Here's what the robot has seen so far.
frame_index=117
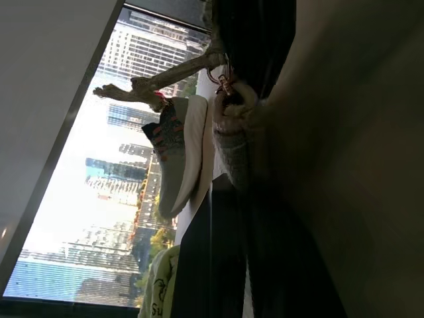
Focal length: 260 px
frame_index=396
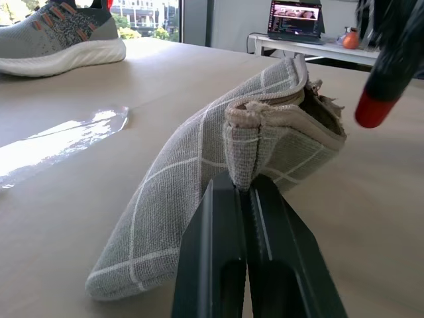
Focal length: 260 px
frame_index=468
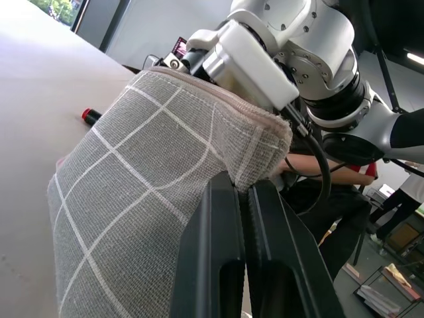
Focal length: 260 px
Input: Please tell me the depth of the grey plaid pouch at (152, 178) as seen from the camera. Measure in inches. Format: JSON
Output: {"answer_in": 4.5}
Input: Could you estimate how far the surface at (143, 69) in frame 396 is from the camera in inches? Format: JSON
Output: {"answer_in": 17.9}
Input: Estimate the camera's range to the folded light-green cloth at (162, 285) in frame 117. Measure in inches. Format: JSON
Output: {"answer_in": 13.1}
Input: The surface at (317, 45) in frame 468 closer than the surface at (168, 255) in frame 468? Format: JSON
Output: {"answer": false}
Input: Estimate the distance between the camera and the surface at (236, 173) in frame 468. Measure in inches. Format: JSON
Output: {"answer_in": 3.3}
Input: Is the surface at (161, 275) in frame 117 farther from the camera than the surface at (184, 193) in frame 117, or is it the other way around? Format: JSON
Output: {"answer": "surface at (184, 193) in frame 117"}
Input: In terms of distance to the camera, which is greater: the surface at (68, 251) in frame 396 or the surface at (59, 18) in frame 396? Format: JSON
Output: {"answer": "surface at (59, 18) in frame 396"}
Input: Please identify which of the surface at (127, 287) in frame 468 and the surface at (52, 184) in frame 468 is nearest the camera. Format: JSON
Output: {"answer": "surface at (127, 287) in frame 468"}
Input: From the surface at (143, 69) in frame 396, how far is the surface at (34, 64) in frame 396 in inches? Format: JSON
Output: {"answer_in": 6.5}
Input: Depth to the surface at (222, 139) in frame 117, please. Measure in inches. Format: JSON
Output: {"answer_in": 2.9}
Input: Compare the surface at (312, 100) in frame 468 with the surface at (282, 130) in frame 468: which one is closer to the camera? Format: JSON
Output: {"answer": "surface at (282, 130) in frame 468"}
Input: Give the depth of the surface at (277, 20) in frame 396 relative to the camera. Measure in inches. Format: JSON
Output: {"answer_in": 46.2}
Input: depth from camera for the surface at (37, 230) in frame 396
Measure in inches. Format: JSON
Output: {"answer_in": 5.2}
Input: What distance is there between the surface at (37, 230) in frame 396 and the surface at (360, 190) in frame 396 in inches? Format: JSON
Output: {"answer_in": 7.8}
